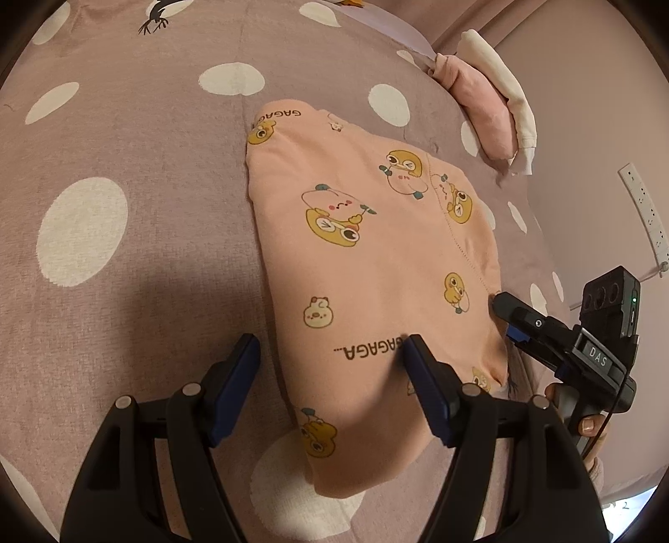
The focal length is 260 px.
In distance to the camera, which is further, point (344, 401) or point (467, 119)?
point (467, 119)

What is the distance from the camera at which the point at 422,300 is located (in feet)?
0.44

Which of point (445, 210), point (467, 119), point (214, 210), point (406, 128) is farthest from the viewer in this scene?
point (467, 119)

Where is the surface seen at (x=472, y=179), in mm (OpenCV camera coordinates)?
(201, -138, 321)

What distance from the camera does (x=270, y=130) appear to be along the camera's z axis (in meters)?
0.14

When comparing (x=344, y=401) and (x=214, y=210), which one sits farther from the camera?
(x=214, y=210)

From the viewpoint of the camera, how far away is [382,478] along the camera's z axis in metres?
0.09

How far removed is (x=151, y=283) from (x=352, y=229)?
0.11m

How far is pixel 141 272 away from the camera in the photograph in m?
0.10

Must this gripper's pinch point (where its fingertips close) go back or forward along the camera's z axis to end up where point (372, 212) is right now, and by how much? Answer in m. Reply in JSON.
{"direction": "forward", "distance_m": 0.021}

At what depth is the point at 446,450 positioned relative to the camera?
13.0 cm

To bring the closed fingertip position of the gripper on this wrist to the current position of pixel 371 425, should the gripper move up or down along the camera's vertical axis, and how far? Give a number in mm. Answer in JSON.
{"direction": "down", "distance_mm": 30}

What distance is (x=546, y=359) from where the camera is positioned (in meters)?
0.18

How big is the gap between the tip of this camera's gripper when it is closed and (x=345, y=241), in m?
0.05

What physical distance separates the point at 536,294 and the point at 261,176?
0.41 meters

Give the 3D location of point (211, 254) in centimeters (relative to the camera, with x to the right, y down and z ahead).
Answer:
(-6.2, -1.0, 11.9)

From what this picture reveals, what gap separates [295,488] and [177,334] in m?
0.09

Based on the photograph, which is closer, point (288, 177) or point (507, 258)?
point (288, 177)

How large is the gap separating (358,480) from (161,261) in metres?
0.14

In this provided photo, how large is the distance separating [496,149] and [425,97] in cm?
17.1

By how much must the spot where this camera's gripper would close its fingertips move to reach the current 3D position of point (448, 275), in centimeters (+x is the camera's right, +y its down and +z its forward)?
(7.2, -3.4, 2.1)

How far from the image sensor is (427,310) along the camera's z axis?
132 mm

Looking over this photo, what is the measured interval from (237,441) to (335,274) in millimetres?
90

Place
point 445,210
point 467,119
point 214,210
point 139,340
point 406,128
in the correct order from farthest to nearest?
point 467,119 → point 406,128 → point 445,210 → point 214,210 → point 139,340

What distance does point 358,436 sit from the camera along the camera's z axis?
9.2cm

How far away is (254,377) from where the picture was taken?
10.1 centimetres

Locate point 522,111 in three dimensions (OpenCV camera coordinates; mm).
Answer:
(319, -275, 282)
